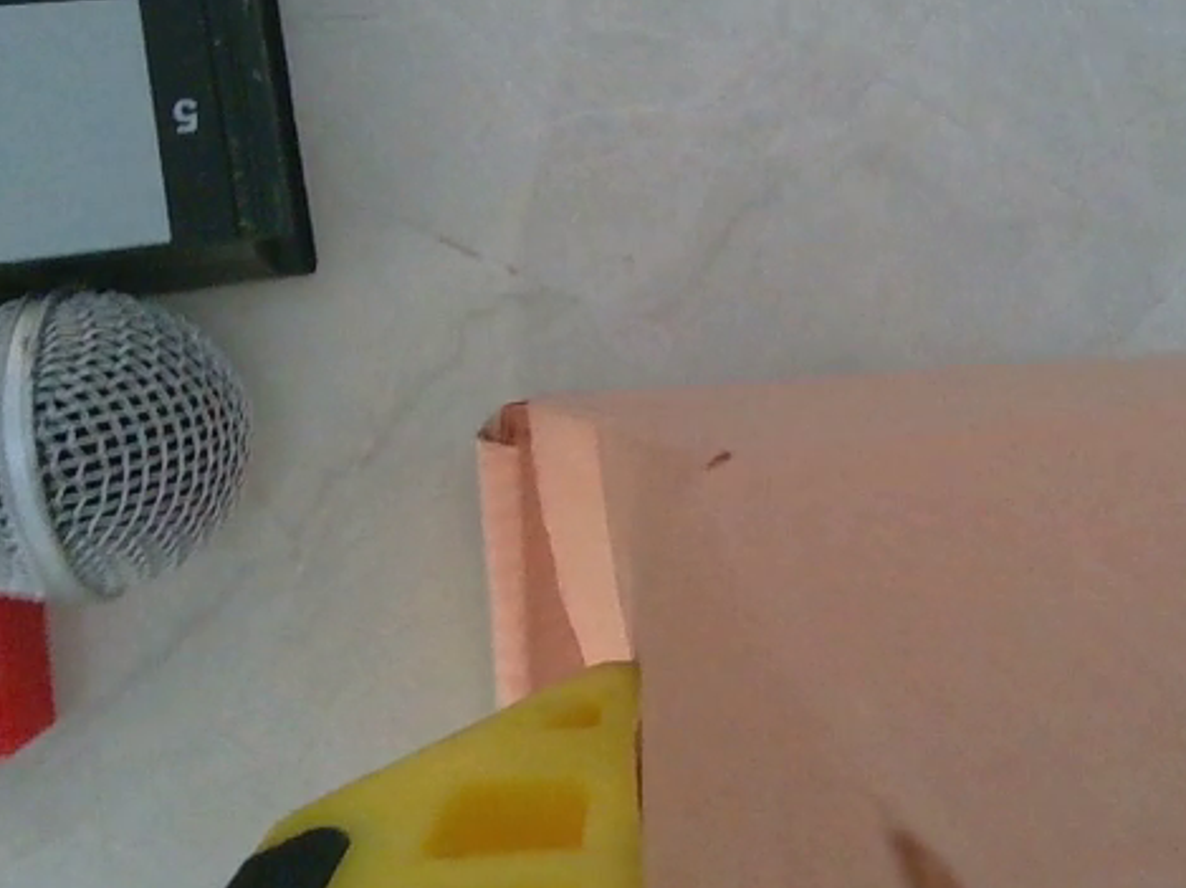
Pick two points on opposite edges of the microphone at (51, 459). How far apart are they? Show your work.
True size: about 4.5 cm
Endpoints: (51, 297), (51, 598)
Size in the image = 598 - 297 = 301 px
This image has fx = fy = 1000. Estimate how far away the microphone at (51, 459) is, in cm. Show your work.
Distance = focal length * true size / size in the image = 1000 * 4.5 / 301 = 15.0 cm
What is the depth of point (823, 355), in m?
0.219
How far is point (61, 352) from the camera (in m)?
0.144
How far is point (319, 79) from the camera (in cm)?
20.1
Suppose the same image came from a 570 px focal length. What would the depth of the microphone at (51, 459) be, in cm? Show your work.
Distance = focal length * true size / size in the image = 570 * 4.5 / 301 = 8.5 cm
